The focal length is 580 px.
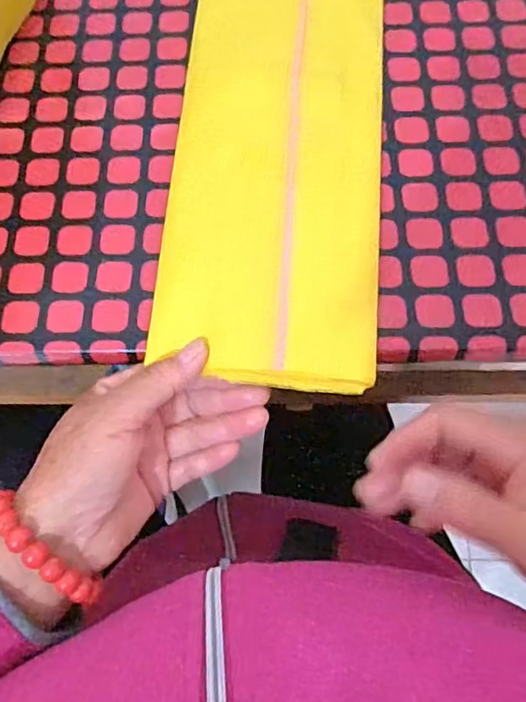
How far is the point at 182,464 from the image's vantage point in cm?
32.3

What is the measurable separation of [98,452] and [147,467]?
0.183 feet

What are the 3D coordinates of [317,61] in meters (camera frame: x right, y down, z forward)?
(0.035, -0.183, 0.360)

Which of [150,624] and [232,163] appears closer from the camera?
[150,624]

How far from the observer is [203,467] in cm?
31.9

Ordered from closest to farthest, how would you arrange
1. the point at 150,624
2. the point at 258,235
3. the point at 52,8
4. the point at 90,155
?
the point at 150,624
the point at 258,235
the point at 90,155
the point at 52,8

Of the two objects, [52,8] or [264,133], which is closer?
[264,133]

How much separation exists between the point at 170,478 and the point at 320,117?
0.229 metres

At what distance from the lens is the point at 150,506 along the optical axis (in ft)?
1.030

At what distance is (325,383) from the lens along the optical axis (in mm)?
300

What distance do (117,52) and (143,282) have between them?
0.590 ft

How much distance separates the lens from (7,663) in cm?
24.6

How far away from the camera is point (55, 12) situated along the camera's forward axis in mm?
404

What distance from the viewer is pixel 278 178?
331mm

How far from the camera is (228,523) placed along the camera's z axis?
422 mm

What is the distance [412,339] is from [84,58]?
11.60 inches

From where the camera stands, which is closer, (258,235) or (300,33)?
(258,235)

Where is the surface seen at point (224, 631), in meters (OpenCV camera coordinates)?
(-0.015, 0.110, 0.232)

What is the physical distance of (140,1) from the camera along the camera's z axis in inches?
16.00

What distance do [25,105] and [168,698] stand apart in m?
0.357

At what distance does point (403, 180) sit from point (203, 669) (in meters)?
0.280

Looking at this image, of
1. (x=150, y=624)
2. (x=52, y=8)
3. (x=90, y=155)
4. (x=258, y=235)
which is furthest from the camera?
(x=52, y=8)

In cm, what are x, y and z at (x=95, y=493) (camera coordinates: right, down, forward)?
(-7.5, 6.4, 26.0)
